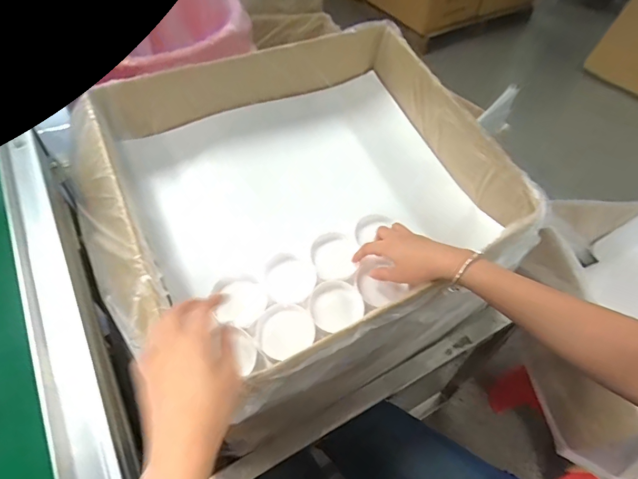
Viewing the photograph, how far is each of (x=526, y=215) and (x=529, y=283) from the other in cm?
18.6

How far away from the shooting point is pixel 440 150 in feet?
2.363

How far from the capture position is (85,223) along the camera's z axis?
614 millimetres

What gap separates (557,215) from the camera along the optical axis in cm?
97.1

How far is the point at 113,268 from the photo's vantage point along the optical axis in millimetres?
509

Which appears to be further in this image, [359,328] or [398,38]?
[398,38]

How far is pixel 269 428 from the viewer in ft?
1.680

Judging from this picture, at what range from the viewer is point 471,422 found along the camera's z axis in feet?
3.591

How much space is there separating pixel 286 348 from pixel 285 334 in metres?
0.018

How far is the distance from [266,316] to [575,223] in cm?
82.8

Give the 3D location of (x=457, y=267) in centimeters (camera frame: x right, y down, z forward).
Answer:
(16.0, 3.3, 46.0)

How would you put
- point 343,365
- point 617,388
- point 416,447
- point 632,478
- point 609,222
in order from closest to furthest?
point 617,388
point 343,365
point 416,447
point 632,478
point 609,222

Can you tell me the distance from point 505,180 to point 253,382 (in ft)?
1.529

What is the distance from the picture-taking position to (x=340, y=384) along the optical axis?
54.0 centimetres

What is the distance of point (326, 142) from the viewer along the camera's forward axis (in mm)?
747

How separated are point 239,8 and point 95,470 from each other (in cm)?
124.0

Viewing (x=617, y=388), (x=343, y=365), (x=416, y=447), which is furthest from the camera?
(x=416, y=447)

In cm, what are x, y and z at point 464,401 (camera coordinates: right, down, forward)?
(43.0, 47.6, 117.0)

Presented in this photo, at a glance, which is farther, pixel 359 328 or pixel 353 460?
pixel 353 460

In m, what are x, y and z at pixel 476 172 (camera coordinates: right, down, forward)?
(0.259, -0.109, 0.651)

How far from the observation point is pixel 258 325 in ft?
1.745

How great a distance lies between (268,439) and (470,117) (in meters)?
0.562

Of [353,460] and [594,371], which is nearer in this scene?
[594,371]
